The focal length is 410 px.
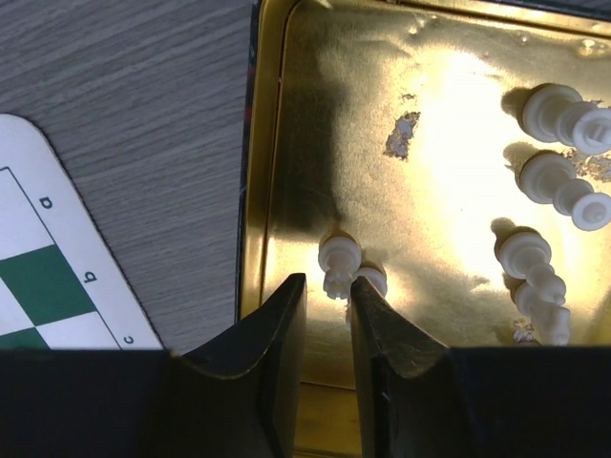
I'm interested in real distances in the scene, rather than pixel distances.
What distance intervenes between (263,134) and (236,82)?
0.025 meters

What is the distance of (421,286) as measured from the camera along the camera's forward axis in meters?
0.177

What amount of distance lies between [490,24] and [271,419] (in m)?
0.138

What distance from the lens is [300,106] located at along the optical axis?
154mm

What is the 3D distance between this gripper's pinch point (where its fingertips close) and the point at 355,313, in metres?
0.037

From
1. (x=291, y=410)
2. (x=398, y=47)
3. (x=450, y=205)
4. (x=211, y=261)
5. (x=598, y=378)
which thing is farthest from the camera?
(x=211, y=261)

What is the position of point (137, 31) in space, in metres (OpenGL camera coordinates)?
(-0.061, 0.072, -0.155)

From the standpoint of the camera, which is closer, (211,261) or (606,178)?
(606,178)

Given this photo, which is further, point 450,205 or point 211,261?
point 211,261

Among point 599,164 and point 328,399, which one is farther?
point 328,399

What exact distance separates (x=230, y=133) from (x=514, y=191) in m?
0.114

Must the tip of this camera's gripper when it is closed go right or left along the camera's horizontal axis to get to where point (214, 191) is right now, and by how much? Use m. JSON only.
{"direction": "left", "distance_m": 0.045}

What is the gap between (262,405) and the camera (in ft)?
0.217

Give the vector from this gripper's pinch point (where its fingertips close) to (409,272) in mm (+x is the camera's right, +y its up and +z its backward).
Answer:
(37, 1, -26)

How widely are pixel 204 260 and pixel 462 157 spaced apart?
0.387 ft

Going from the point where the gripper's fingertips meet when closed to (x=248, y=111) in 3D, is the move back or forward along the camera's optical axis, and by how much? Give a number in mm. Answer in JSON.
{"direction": "back", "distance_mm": 41}

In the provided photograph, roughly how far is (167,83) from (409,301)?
0.133m

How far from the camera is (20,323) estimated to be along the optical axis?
8.42 inches

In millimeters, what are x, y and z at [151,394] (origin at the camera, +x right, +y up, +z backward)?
(-13, -14, -34)

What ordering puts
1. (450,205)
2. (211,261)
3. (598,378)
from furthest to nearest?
(211,261), (450,205), (598,378)

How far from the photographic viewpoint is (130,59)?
15.9 centimetres

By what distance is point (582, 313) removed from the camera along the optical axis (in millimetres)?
172

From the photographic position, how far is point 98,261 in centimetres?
19.4

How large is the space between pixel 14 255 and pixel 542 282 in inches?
8.88

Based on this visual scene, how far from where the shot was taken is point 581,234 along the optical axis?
0.521 ft

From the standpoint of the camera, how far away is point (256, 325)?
94 mm

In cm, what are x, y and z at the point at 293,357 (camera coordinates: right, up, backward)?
(-0.3, -3.3, -10.7)
